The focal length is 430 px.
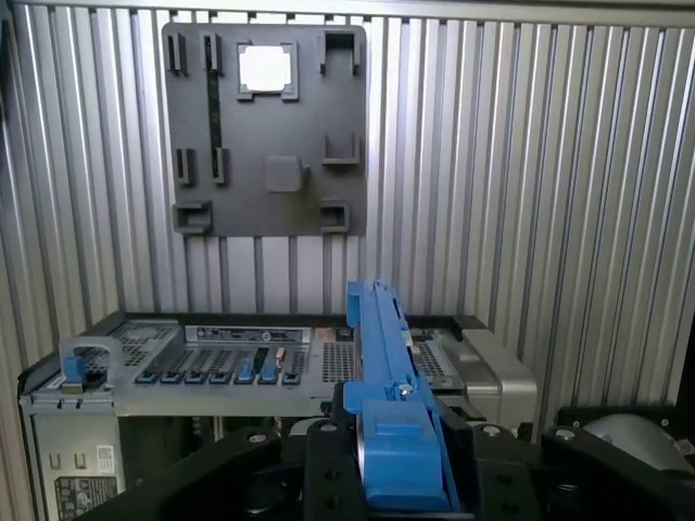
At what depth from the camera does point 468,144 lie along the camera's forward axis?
48.1 cm

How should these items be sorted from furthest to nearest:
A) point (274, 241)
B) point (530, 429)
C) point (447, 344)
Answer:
1. point (274, 241)
2. point (447, 344)
3. point (530, 429)

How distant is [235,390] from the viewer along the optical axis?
35.1 centimetres

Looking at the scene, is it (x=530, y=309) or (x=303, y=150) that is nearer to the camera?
(x=303, y=150)

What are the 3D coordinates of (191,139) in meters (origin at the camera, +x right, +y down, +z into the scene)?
(-0.163, -0.134, 0.450)

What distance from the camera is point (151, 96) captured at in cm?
45.0

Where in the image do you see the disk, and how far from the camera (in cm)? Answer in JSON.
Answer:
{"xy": [380, 326], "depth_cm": 18.9}

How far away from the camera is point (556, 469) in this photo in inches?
4.29

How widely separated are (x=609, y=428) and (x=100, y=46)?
0.737m

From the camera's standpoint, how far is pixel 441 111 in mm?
475

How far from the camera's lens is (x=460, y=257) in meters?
0.501

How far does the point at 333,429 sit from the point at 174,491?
0.043 m

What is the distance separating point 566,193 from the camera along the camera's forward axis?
494 mm

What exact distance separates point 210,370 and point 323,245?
0.184 metres

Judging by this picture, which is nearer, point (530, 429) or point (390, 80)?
point (530, 429)

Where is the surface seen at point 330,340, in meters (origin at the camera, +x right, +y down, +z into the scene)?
(-0.017, 0.078, 0.456)

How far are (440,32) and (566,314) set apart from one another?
359 millimetres

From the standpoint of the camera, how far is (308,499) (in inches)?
3.41
